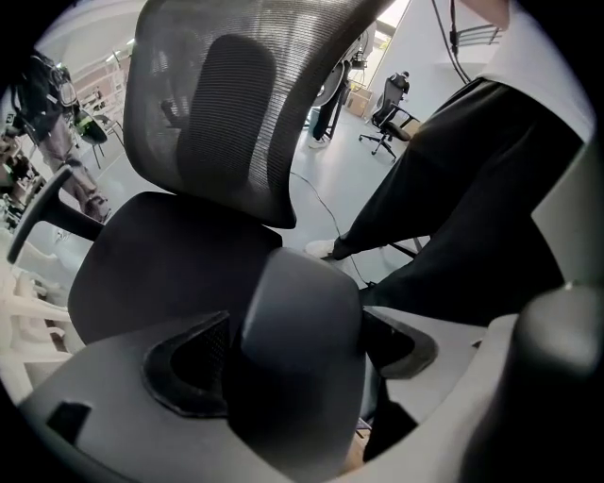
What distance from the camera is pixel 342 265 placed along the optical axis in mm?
823

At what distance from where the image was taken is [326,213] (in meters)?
0.951

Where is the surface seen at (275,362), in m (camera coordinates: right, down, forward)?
(-0.013, 0.067, 0.064)

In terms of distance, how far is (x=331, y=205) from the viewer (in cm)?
99.8

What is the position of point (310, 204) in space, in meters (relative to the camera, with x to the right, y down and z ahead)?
(0.073, -0.259, 0.957)

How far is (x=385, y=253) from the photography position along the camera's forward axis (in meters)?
0.945

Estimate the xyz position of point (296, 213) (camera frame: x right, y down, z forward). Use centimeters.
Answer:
(-1.7, -18.1, 90.1)

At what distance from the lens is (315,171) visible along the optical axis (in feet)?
3.706

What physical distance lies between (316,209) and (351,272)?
0.466 m

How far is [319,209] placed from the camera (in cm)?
95.3

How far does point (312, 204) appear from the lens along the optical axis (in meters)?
0.963

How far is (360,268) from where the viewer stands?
0.848m

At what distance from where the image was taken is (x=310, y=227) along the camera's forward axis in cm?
87.8
